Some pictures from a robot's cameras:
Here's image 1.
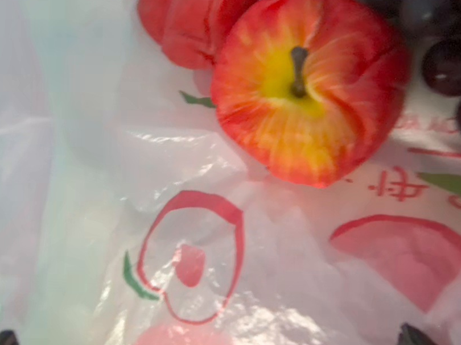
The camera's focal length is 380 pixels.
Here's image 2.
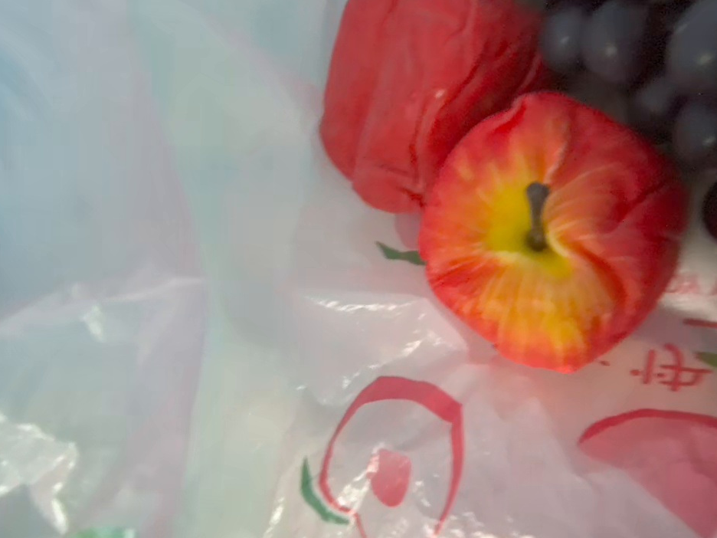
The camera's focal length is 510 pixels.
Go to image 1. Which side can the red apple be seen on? Right.
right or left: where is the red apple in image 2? Right.
